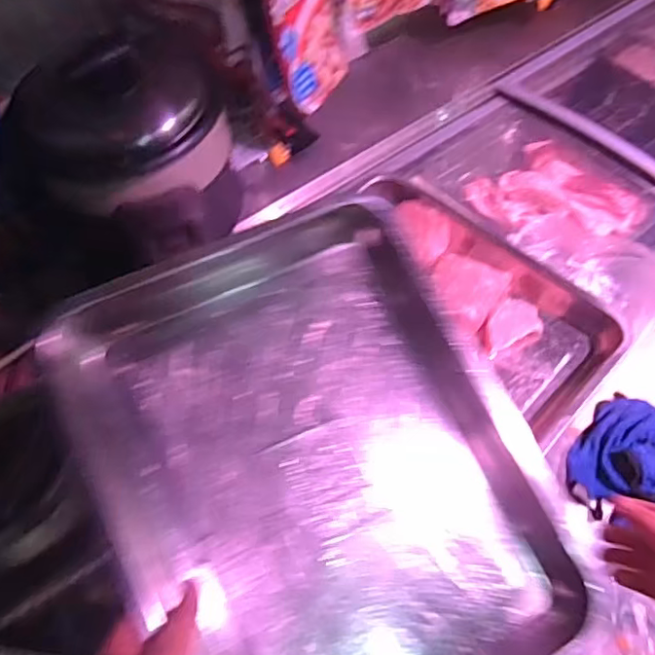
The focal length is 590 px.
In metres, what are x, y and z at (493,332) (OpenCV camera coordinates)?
(0.190, 0.007, 0.651)

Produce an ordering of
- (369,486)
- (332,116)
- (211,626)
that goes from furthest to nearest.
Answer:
1. (332,116)
2. (369,486)
3. (211,626)

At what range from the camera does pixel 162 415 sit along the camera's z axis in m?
0.462

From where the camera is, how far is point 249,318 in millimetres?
489

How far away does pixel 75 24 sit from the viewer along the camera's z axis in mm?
719

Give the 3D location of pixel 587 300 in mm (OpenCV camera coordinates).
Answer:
(300, -30, 650)

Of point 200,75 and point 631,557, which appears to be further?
point 200,75

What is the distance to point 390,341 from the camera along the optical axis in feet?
1.600

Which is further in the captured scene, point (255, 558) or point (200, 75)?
point (200, 75)

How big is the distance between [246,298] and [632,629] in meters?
0.542

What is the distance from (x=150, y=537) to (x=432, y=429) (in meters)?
0.226

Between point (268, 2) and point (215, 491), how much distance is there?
51.7cm

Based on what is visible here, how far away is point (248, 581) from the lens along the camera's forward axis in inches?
17.24

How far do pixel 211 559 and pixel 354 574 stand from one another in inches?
4.26

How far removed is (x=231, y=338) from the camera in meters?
0.486

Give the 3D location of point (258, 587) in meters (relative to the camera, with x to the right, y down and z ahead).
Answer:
(-0.049, 0.193, 0.438)

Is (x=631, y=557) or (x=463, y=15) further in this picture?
(x=463, y=15)

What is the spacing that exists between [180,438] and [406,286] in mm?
216

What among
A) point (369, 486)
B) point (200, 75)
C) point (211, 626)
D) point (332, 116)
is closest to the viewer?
point (211, 626)

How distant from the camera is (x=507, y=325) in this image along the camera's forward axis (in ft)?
2.140

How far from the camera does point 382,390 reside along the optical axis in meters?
0.481

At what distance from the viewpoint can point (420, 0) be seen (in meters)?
0.820

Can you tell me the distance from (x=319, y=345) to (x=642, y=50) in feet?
4.041
